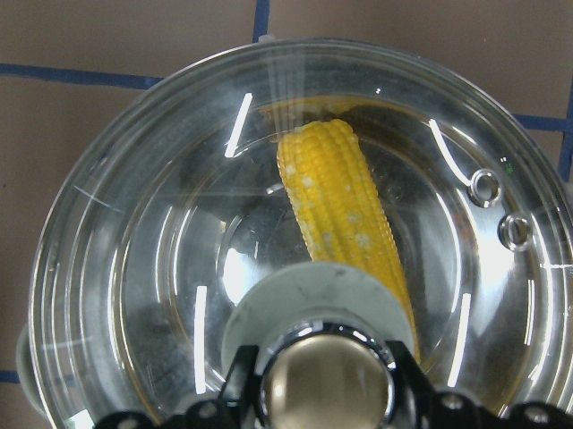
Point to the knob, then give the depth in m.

(328, 393), 0.121 m

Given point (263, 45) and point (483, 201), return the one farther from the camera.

Point (483, 201) is the more distant one.

